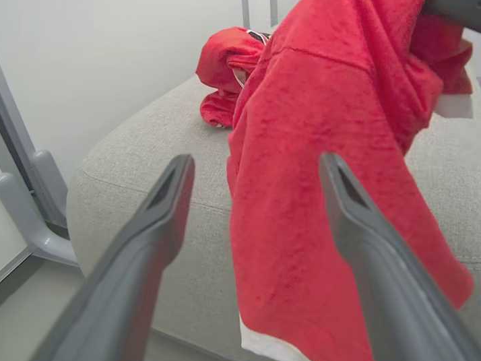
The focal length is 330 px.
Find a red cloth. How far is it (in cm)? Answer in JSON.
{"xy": [231, 50], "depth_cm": 35.1}
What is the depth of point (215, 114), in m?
0.406
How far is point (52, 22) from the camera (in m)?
0.630
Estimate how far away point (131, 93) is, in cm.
86.6
